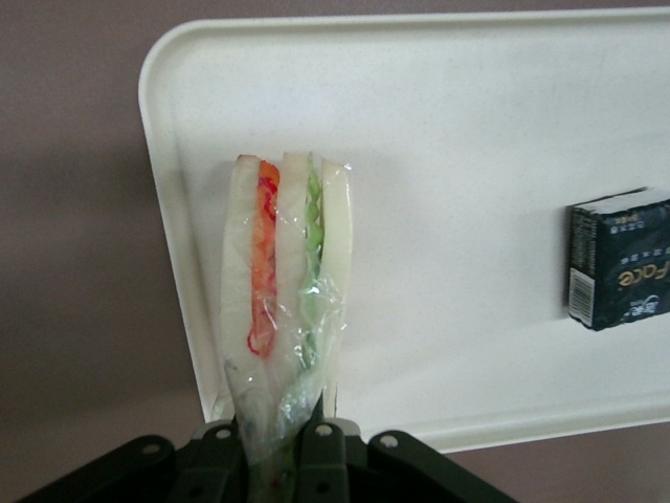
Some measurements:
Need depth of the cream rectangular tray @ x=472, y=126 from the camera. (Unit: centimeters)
21.4 centimeters
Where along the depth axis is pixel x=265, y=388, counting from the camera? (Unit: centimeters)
13.2 centimeters
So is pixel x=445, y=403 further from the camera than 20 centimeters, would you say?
yes
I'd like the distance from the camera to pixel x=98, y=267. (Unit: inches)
8.6 inches
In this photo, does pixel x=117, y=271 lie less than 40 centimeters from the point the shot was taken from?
yes
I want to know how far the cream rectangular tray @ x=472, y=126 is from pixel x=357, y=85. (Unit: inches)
2.6 inches
